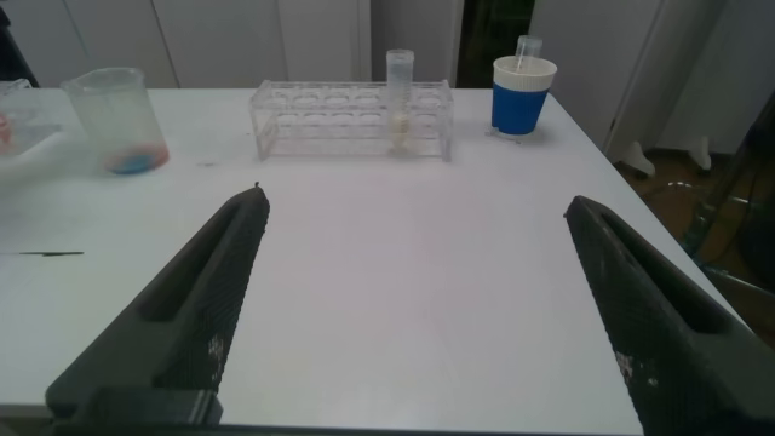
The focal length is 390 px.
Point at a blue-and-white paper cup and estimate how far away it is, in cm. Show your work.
Location: (521, 89)
Edge pixels: (520, 133), (525, 69)
Apparent span = sqrt((525 - 520)^2 + (133 - 69)^2) = 64 px
Actual span: about 8.3 cm
Depth = focal length * actual span / apparent span = 390 * 8.3 / 64 = 50.6 cm
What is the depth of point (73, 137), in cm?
54.3
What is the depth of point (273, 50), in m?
1.33
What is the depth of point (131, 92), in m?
0.42
